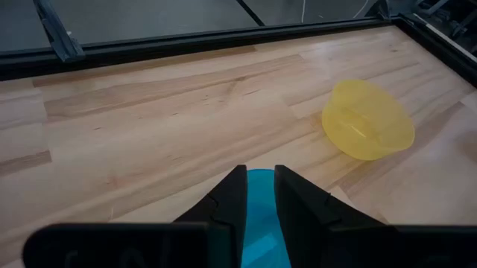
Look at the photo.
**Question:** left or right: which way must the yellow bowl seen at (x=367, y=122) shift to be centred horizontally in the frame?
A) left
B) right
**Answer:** A

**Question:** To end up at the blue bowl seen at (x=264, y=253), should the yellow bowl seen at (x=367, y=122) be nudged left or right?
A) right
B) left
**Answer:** B

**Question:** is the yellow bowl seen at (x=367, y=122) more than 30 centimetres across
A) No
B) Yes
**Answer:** A

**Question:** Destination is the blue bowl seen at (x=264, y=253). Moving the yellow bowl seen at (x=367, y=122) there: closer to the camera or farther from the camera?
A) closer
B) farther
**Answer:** A

